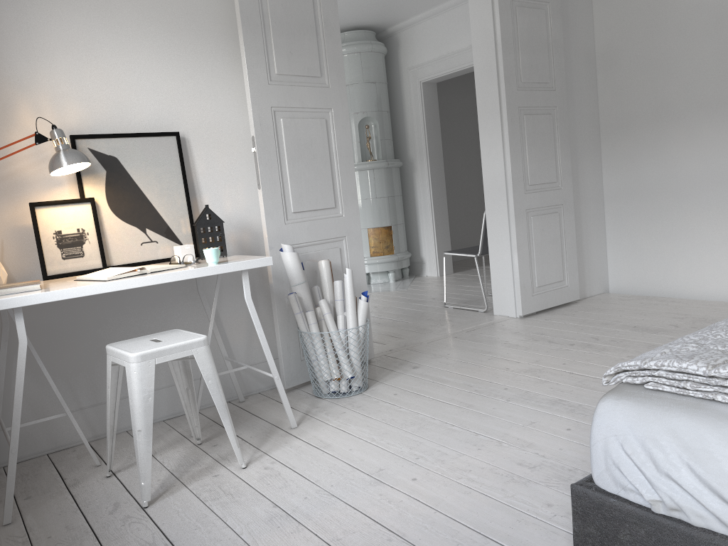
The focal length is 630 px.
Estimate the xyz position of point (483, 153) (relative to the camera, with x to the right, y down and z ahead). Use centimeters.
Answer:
(87, -85, 458)

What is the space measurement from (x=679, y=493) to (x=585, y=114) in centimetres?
425

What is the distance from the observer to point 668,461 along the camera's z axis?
1.19 m

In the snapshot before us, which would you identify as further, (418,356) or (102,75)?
(418,356)

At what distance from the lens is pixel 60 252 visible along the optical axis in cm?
272

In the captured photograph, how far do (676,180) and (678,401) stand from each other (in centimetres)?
386

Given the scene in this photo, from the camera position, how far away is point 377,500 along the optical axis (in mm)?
2070

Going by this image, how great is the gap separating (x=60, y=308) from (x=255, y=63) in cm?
150

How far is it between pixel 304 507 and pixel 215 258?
41.8 inches

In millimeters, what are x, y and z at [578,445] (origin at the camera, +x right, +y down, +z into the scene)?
(792, 645, 2329)

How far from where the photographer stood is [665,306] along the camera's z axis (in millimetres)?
4425

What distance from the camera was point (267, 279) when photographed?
342 cm

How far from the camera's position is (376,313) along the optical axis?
530 cm

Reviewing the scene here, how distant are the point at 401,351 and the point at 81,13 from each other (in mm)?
2507

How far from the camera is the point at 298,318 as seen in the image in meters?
3.17

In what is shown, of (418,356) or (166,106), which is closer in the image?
(166,106)

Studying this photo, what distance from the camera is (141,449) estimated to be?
2.20 meters

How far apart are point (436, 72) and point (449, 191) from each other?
1.96m

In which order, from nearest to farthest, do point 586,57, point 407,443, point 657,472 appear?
1. point 657,472
2. point 407,443
3. point 586,57

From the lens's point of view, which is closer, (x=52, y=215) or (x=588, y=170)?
(x=52, y=215)

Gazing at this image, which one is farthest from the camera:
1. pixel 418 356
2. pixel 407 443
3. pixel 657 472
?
pixel 418 356

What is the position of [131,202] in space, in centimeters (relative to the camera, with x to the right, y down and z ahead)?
(-108, -32, 293)

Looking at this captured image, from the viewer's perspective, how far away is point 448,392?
3074 mm
